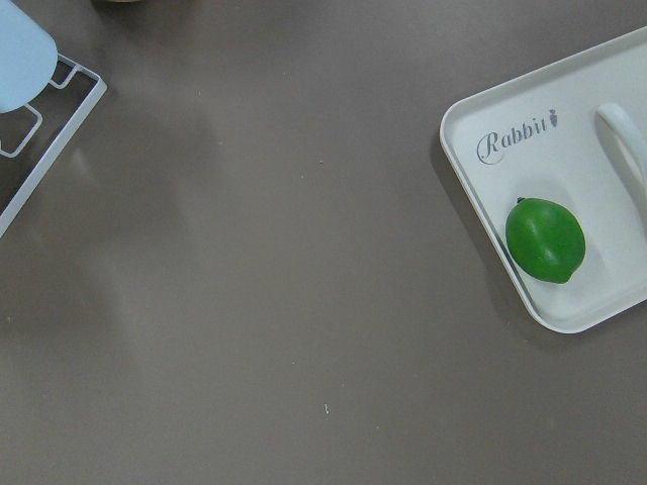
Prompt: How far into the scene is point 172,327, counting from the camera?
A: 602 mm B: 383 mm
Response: B: 383 mm

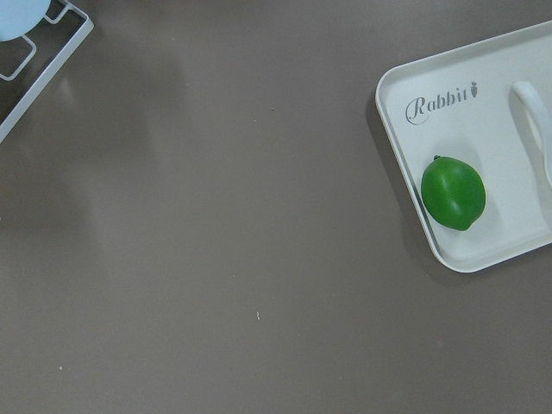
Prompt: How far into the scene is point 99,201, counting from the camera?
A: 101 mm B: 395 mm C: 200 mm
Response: B: 395 mm

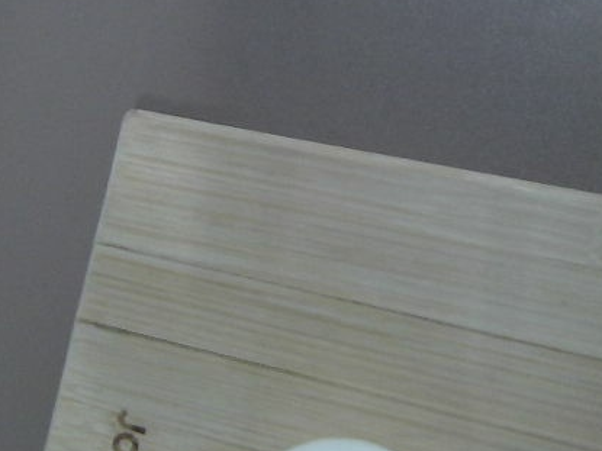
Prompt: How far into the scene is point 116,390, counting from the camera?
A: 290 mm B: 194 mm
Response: B: 194 mm

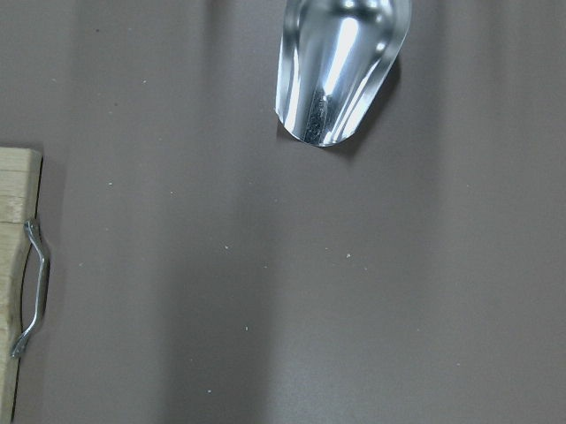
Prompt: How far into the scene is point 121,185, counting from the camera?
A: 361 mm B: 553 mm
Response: A: 361 mm

